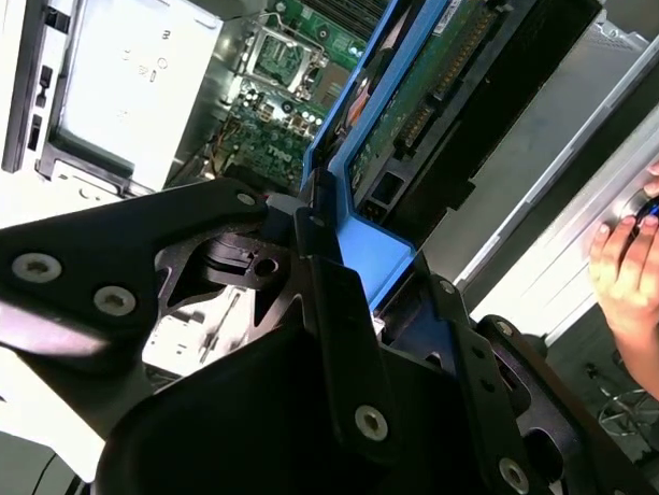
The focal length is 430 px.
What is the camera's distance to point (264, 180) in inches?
15.92

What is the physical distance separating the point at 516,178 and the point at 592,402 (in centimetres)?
196.2

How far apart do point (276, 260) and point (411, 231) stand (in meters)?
0.049

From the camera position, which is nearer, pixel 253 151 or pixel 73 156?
pixel 73 156

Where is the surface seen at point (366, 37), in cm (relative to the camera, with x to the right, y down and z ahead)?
(3.3, -19.1, 38.2)

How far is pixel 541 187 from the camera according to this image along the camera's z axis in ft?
0.976

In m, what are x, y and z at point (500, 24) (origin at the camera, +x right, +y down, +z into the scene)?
(0.045, -0.058, 0.110)

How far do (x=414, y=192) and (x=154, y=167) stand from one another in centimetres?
23.1

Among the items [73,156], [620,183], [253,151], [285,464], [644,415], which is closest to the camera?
[285,464]

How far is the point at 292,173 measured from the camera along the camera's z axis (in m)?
0.452

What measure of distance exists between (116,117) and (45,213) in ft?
0.316

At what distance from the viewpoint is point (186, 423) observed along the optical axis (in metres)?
0.060

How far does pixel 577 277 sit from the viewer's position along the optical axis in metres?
0.541

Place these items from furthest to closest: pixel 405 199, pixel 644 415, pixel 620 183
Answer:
pixel 644 415 > pixel 620 183 > pixel 405 199

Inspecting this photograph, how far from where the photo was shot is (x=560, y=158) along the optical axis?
286 mm

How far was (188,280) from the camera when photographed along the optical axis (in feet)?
0.337

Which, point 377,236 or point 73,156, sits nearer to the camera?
point 377,236

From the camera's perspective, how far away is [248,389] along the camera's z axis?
70mm

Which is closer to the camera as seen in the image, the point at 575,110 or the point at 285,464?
the point at 285,464

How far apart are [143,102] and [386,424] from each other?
279 millimetres

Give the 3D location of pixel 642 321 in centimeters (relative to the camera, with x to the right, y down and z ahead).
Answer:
(38.3, 9.0, 51.4)

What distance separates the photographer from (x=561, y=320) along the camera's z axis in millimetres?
577

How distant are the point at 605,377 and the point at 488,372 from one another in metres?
2.089
